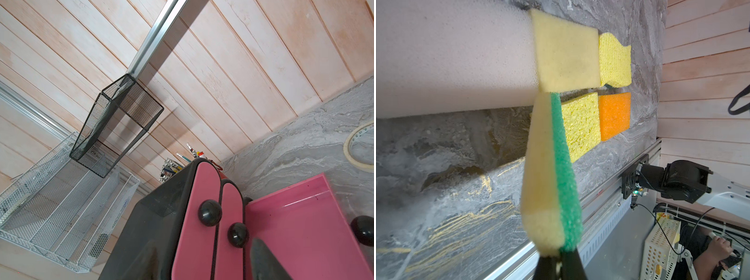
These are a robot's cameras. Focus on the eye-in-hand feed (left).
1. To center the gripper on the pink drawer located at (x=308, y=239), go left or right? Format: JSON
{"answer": "right"}
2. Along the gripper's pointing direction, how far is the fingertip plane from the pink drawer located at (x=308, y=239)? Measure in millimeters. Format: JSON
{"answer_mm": 119}
